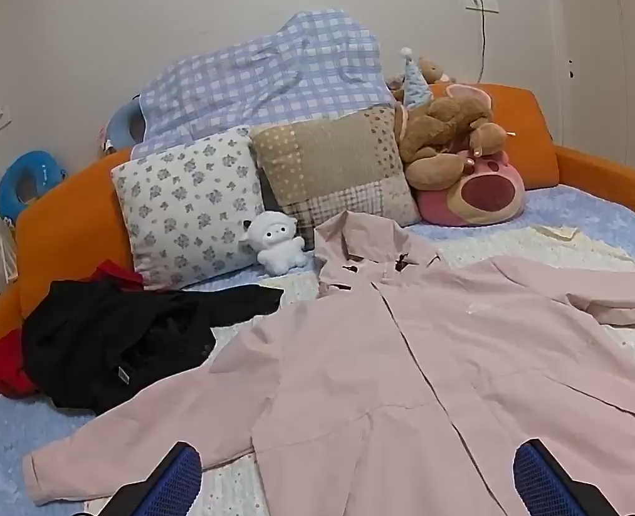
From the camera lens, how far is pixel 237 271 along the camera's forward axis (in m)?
1.115

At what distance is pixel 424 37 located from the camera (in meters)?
1.363

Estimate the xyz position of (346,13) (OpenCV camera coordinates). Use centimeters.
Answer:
(7.9, -89.1, 118.2)

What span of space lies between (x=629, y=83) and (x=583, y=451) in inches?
98.48

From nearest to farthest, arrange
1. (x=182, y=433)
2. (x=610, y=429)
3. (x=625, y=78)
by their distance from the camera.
(x=610, y=429), (x=182, y=433), (x=625, y=78)

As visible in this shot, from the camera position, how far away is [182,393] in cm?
58.5

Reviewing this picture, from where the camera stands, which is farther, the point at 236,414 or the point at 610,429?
the point at 236,414

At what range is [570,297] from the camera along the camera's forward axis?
564 millimetres

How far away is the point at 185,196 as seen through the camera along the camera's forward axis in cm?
103.7

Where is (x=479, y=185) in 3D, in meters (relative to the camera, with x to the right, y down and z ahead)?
(0.456, -0.223, 1.029)

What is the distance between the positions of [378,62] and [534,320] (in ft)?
3.526

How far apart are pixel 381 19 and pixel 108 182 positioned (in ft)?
3.769

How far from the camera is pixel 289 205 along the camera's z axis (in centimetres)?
108.9

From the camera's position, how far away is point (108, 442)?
0.499m

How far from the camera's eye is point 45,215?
3.830 ft

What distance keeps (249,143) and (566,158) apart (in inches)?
44.04

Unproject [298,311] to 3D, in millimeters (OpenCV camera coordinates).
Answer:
(-35, 100, 716)

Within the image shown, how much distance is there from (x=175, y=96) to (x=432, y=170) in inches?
34.99

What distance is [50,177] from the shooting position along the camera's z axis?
1.285 meters

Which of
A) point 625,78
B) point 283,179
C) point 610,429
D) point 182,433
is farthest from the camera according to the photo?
point 625,78

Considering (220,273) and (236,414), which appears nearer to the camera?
(236,414)

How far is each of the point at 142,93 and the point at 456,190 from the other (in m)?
1.116

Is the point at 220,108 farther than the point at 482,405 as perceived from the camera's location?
Yes
